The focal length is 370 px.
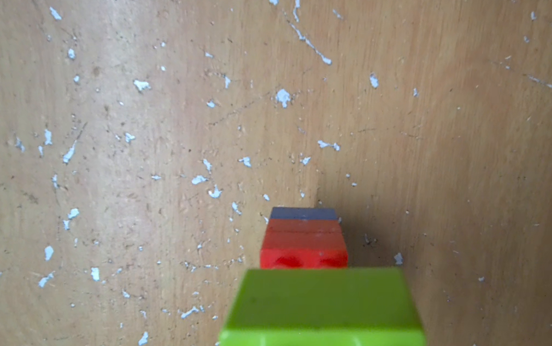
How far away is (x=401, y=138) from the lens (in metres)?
0.212

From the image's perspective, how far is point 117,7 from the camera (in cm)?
21.4

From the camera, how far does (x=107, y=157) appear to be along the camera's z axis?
228 millimetres

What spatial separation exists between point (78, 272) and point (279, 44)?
179 mm

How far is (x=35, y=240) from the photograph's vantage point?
0.783 feet

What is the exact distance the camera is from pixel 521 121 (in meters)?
0.206

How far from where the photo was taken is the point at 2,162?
9.17 inches

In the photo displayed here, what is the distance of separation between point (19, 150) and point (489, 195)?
0.281 m

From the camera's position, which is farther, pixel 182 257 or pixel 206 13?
pixel 182 257

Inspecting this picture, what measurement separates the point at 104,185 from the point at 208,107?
77 mm

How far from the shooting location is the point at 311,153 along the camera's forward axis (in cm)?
21.7

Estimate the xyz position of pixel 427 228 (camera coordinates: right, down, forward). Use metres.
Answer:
(0.096, 0.032, 0.219)

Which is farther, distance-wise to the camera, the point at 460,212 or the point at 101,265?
the point at 101,265

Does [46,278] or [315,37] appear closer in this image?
[315,37]

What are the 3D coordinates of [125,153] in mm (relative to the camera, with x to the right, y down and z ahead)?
(-86, -10, 226)

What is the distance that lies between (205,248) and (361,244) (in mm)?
98

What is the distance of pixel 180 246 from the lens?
9.16 inches

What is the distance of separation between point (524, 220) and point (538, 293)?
0.049 metres

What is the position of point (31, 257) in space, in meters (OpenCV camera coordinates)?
(-0.149, 0.050, 0.241)

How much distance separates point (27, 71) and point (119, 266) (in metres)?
0.115

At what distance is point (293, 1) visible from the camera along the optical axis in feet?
0.677
